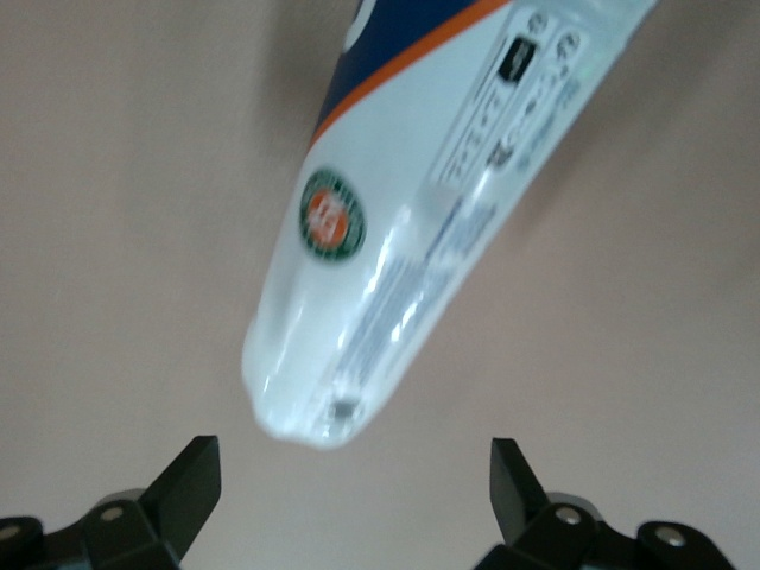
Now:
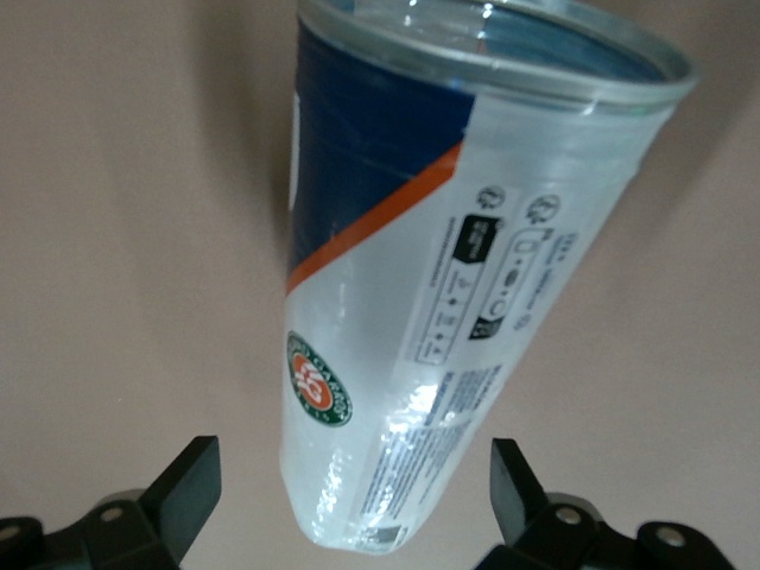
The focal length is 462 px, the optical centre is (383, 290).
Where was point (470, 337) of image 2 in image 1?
[487, 162]
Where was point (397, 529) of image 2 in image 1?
[355, 404]
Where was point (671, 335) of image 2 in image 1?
[595, 272]
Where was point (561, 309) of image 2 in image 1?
[515, 235]
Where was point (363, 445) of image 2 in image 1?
[365, 278]
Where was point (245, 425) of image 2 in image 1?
[194, 335]
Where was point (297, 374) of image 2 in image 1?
[311, 216]
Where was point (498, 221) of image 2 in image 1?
[536, 47]
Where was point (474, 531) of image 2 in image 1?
[393, 476]
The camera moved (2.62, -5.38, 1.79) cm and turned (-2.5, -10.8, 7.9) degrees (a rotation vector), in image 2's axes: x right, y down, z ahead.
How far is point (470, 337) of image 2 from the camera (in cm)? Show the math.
Match in image 1: (487, 162)
Lens distortion: small
Without the rotation = (487, 162) rotated by (2.5, 10.8, -7.9) degrees = (564, 111)
Disparity in y = 111 - 337 = -226 px
Pixels from centre = 111 - 290 = -179 px
Depth = (focal length · move down - pixels from centre · move ahead) / disparity = (462 · (-5.38) - (-179) · 1.79) / (-226) = (-2485.56 - (-320.41)) / (-226) = -2165.15 / (-226) = 9.6 cm
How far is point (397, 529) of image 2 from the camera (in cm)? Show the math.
Match in image 1: (355, 404)
Lens distortion: small
Without the rotation = (355, 404) rotated by (2.5, 10.8, -7.9) degrees = (457, 381)
Disparity in y = 381 - 529 = -148 px
Pixels from centre = 381 - 290 = 91 px
Depth = (focal length · move down - pixels from centre · move ahead) / disparity = (462 · (-5.38) - 91 · 1.79) / (-148) = (-2485.56 - 162.89) / (-148) = -2648.45 / (-148) = 17.9 cm
